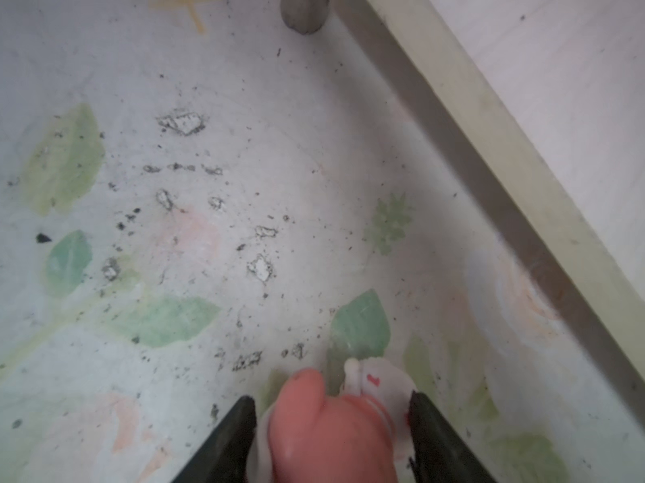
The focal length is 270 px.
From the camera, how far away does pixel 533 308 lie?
155mm

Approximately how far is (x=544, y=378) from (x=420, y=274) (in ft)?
0.313

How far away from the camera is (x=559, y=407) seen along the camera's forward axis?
0.147m

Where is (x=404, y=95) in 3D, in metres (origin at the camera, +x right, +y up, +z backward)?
(0.048, 0.079, -0.161)

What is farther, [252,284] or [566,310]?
[566,310]

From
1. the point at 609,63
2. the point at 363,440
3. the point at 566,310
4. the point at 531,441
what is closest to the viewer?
the point at 363,440

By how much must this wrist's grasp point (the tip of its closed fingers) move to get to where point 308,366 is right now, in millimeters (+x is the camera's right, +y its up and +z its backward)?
(-8, 3, -26)

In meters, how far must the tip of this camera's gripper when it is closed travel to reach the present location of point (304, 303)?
0.043

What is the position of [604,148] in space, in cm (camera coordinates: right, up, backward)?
(10.0, 3.1, -9.5)

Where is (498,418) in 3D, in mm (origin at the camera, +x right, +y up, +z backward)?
(93, -88, -136)

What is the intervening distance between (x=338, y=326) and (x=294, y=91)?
0.369ft

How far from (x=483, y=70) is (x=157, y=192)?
128 millimetres

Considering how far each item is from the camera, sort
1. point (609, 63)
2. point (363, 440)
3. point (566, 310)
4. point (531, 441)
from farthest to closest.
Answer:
1. point (566, 310)
2. point (531, 441)
3. point (609, 63)
4. point (363, 440)

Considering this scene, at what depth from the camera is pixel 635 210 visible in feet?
0.305

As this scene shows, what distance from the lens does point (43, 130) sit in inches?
4.38

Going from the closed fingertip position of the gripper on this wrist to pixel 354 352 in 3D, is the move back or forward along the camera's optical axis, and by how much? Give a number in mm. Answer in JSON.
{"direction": "forward", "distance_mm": 32}

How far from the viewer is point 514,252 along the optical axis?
16.0 centimetres

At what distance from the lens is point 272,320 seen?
11.8 centimetres

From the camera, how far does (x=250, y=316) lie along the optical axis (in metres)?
0.116

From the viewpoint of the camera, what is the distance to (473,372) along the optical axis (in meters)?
0.137

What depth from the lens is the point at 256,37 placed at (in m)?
0.143

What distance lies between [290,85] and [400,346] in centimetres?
13.5

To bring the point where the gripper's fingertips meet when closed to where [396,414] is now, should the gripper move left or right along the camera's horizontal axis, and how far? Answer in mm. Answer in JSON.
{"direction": "right", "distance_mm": 25}

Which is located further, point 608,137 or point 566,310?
point 566,310

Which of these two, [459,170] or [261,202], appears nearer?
[261,202]

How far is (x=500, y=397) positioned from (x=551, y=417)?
3.7cm

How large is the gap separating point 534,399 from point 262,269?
163 mm
